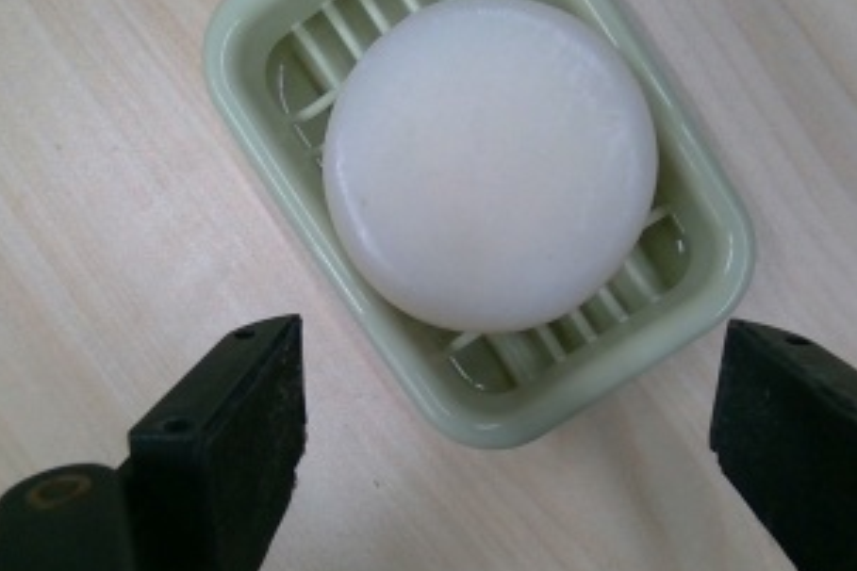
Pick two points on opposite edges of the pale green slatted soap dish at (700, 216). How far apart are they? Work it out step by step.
Actual size ≈ 8.4 cm
Edges: (313, 258), (651, 46)
Size in pixels = √((651 - 313)² + (258 - 46)²) = 399 px
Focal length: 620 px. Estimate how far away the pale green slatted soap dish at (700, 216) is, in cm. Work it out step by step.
Distance from the camera = focal length · actual size / size in pixels = 620 · 8.4 / 399 = 13.1 cm
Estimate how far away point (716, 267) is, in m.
0.132
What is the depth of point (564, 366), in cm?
14.6
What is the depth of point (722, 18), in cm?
15.8
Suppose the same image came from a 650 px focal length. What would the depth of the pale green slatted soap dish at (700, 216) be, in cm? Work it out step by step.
Distance from the camera = focal length · actual size / size in pixels = 650 · 8.4 / 399 = 13.7 cm
